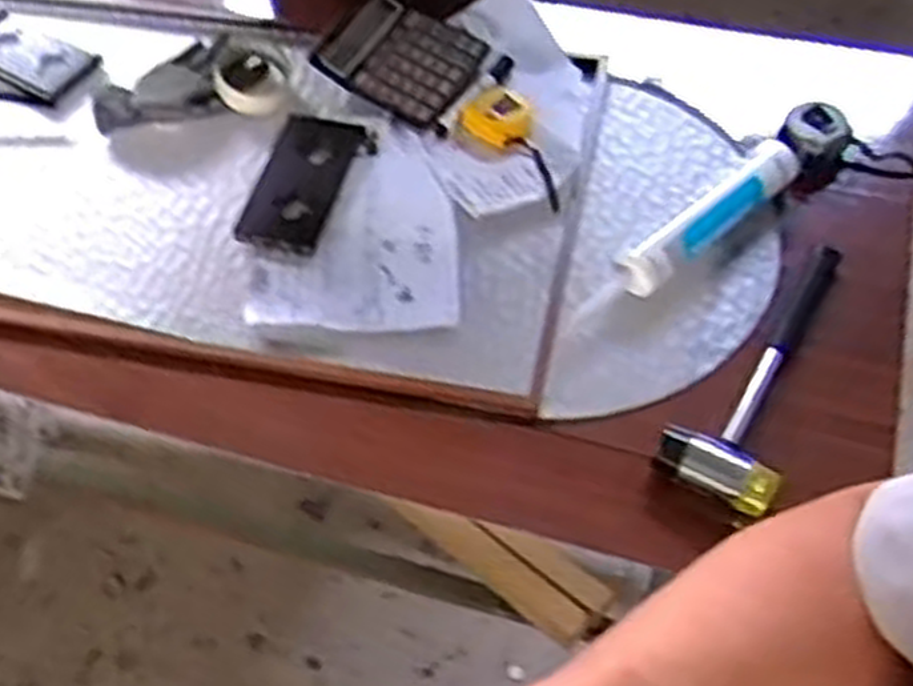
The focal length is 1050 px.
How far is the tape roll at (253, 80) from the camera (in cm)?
120.3
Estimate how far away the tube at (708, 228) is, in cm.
102.7
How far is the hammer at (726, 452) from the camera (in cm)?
94.1
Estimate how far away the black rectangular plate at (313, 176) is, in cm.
113.5
